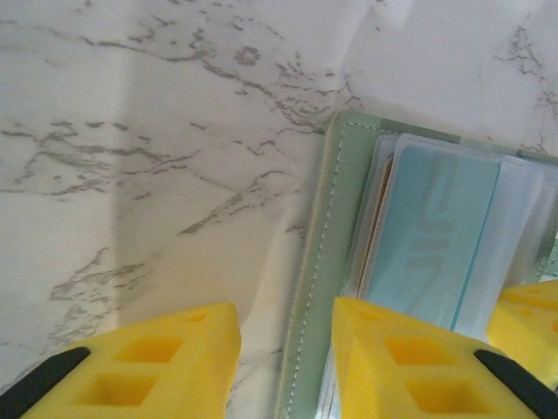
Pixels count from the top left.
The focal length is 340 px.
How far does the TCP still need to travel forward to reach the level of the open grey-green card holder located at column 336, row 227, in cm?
1.3 centimeters
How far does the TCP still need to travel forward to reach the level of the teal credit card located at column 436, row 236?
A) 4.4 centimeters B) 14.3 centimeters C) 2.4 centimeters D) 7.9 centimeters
C
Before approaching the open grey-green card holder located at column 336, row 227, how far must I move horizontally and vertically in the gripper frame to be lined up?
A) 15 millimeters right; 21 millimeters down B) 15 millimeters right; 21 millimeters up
B
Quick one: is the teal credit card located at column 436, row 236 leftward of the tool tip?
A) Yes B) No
B
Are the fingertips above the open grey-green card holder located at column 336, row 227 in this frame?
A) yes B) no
B
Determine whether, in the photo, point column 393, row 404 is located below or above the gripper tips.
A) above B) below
B
